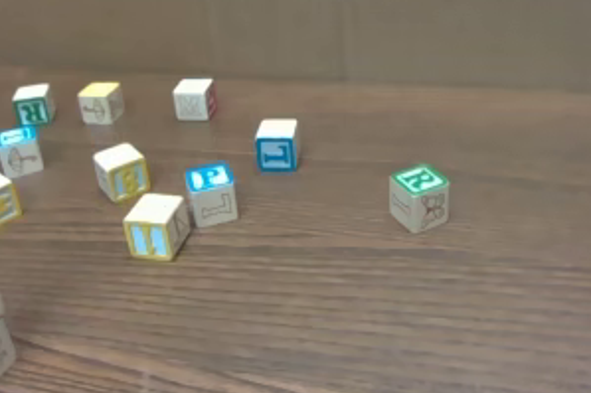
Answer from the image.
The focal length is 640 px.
In the real world, how wide is the pale cube at (157, 222)? [centimeters]
approximately 4.2 cm
Need the farther of the pale cube at (157, 222) and the blue-marked cube at (279, 131) from the camera.
the blue-marked cube
